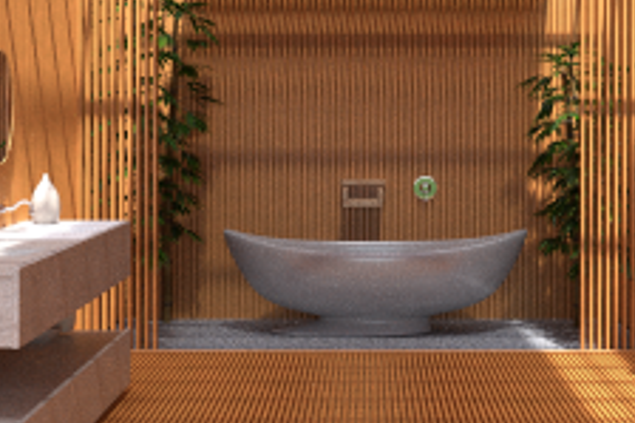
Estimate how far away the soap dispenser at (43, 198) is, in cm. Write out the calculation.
Edges: (45, 172), (45, 224)
Physical span ~ 29.6 cm
Span in pixels = 224 - 172 = 52 px
Focal length ~ 1090 px
Distance = focal length * physical span / span in pixels = 1090 * 29.6 / 52 = 620.5 cm
